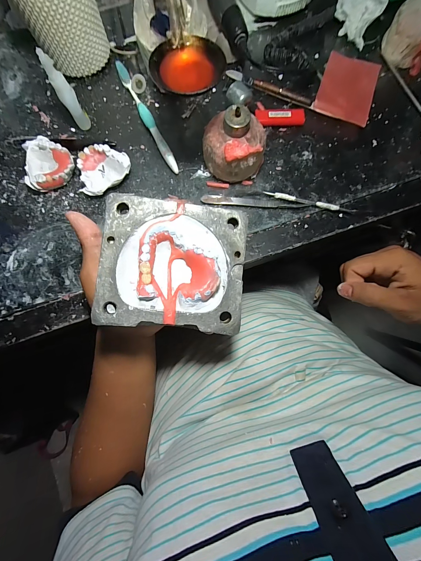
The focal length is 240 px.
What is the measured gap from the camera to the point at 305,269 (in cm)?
47.6

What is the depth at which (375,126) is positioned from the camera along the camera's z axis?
1.102 feet

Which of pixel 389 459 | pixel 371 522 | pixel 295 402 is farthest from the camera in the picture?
pixel 295 402

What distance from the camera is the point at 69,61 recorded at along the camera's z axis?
322mm

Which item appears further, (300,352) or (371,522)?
(300,352)

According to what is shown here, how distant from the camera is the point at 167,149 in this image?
316mm

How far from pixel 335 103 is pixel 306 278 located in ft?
0.927

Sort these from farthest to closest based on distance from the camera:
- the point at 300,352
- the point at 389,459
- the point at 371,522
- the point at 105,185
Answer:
the point at 105,185 → the point at 300,352 → the point at 389,459 → the point at 371,522

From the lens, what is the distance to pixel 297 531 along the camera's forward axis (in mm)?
152

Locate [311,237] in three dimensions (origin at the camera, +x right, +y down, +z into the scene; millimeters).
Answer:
(130, -56, 311)

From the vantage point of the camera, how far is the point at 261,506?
0.561ft

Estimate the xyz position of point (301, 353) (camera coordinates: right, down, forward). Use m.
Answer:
(0.104, 0.083, 0.277)

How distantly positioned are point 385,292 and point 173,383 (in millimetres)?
260

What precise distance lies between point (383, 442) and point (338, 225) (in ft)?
0.773

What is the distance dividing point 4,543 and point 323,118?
129.0 centimetres

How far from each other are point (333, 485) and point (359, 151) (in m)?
0.377

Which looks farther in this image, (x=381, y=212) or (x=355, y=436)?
(x=381, y=212)

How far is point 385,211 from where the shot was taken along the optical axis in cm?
31.3

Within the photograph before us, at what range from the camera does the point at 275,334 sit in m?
0.299

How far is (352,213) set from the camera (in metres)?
0.312

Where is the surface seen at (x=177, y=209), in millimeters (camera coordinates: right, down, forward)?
(-30, -65, 222)

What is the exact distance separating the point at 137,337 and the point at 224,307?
0.106m

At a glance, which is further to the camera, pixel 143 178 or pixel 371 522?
pixel 143 178
